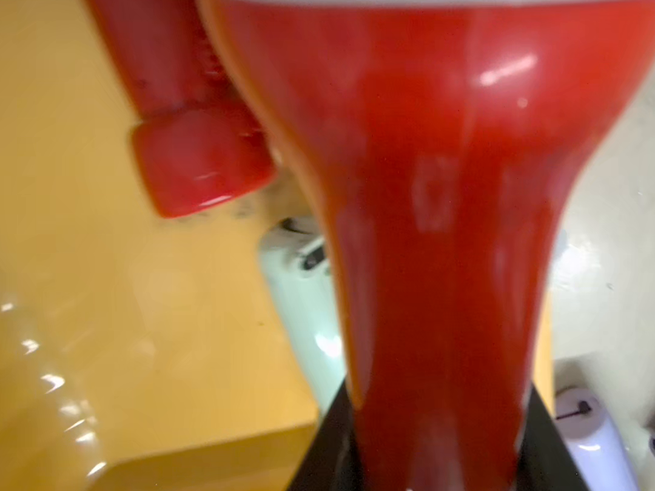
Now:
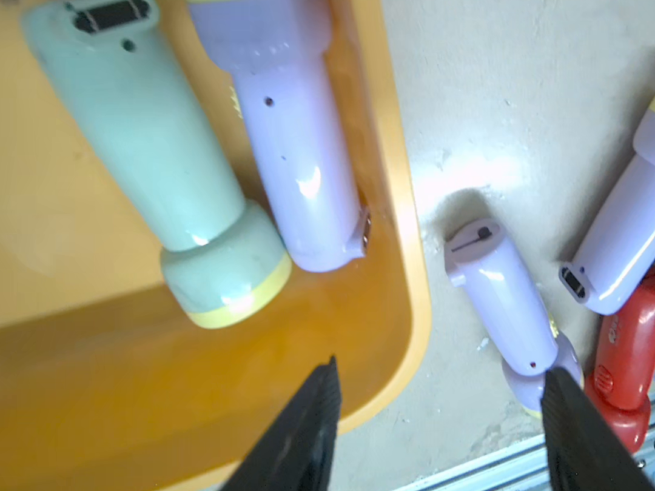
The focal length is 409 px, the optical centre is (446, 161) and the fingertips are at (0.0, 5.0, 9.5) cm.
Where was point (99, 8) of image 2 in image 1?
[311, 253]
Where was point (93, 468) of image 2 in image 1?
out of view
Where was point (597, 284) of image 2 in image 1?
out of view
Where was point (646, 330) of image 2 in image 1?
out of view
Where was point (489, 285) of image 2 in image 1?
[589, 460]
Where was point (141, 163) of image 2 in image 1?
[322, 359]
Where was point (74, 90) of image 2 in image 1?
[288, 309]
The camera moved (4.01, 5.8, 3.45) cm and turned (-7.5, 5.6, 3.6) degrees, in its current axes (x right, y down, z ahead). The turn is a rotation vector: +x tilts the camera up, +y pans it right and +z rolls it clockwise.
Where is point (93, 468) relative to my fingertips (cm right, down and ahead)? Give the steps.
Same point in image 1: out of view, so can't triangulate
Depth ≈ 16.7 cm
Right of the camera ≈ -14.5 cm
Down from the camera ≈ 11.8 cm
Offset = (right, down, depth) - fingertips = (-14.5, 11.8, 16.7) - (0.0, 5.0, 9.5) = (-14.5, 6.8, 7.2) cm
Is that point where the fingertips would close? no
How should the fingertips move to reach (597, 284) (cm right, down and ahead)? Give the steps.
Same point in image 1: out of view, so can't triangulate
Depth ≈ 23.4 cm
Right of the camera ≈ 8.7 cm
Down from the camera ≈ 6.6 cm
Offset = (right, down, depth) - fingertips = (8.7, 6.6, 23.4) - (0.0, 5.0, 9.5) = (8.7, 1.6, 13.9) cm
Is that point where the fingertips would close? no
